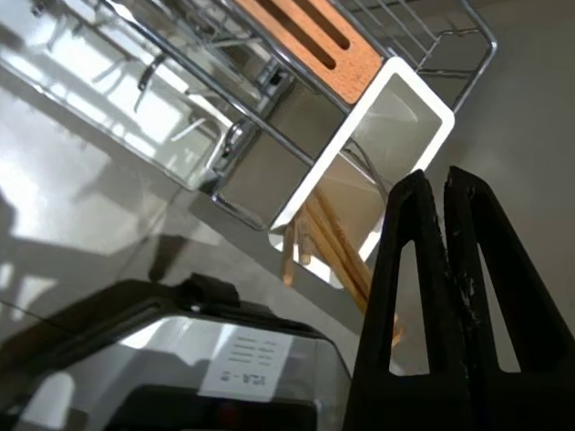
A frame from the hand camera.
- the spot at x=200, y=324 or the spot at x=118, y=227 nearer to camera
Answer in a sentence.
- Looking at the spot at x=200, y=324 and the spot at x=118, y=227, the camera sits closer to the spot at x=200, y=324.
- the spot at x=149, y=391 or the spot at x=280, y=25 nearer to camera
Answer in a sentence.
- Looking at the spot at x=149, y=391 and the spot at x=280, y=25, the camera sits closer to the spot at x=280, y=25.
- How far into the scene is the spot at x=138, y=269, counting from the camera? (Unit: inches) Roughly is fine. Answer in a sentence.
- Looking through the camera, the spot at x=138, y=269 is about 37 in away.
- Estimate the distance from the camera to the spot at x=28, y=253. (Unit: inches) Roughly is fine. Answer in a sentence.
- The spot at x=28, y=253 appears at a camera distance of 35 in.
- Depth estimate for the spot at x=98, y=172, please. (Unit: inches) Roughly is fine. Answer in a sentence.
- The camera is separated from the spot at x=98, y=172 by 35 in.
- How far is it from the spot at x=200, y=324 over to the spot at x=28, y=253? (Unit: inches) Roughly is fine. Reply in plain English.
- Straight-line distance, the spot at x=200, y=324 to the spot at x=28, y=253: 12 in.
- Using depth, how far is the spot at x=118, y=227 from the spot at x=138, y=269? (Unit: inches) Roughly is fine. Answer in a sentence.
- The 3D distance between the spot at x=118, y=227 and the spot at x=138, y=269 comes to 3 in.
